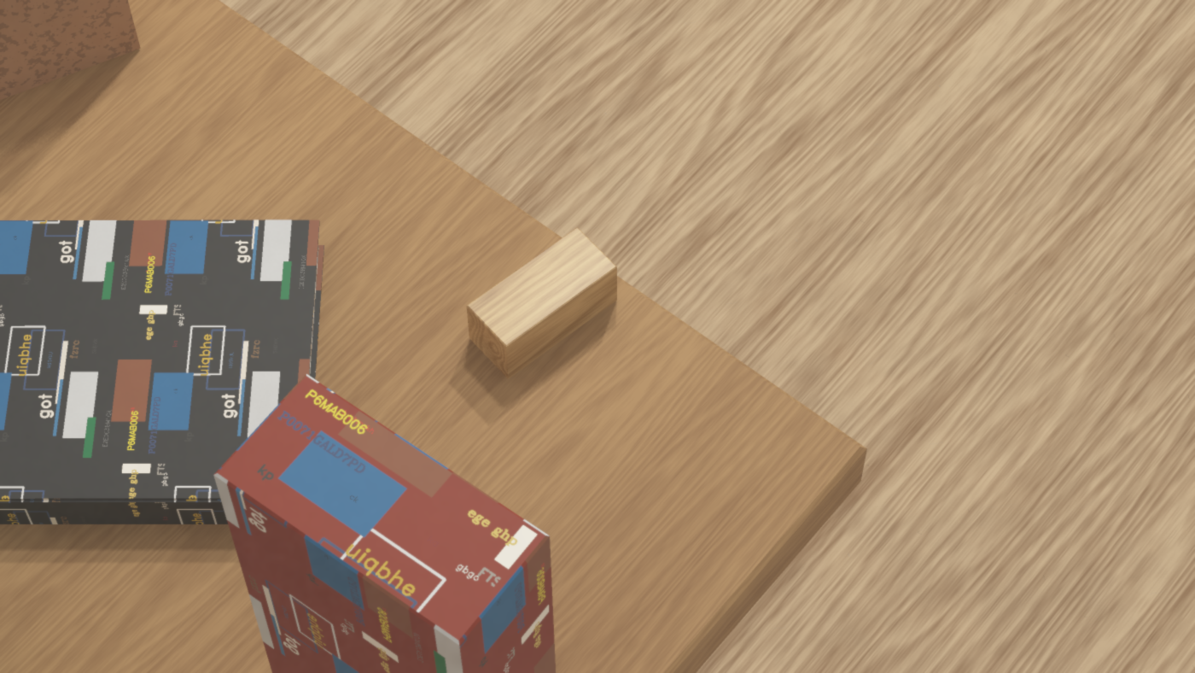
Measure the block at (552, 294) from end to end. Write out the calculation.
Actual size ≈ 5.8 cm
Opposite edges: (479, 347), (605, 256)
Size in the image = sqrt((605 - 479)^2 + (347 - 256)^2) = 155 px
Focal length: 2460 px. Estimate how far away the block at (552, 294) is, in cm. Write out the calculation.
Distance from the camera = focal length * actual size / size in the image = 2460 * 5.8 / 155 = 92.1 cm
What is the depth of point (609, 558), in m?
0.88
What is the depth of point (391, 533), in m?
0.69
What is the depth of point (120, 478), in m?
0.87
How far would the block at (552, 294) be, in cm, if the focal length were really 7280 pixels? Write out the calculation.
Distance from the camera = focal length * actual size / size in the image = 7280 * 5.8 / 155 = 272.4 cm
